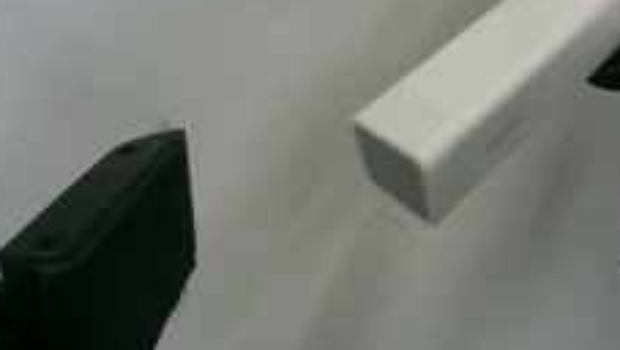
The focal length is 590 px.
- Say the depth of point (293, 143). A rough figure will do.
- Point (293, 143) sits about 19 centimeters away.
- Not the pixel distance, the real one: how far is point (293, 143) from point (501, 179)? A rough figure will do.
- I'd say 7 centimeters.
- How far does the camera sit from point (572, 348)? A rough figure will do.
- Estimated at 17 centimeters.
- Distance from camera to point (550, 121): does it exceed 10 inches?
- no
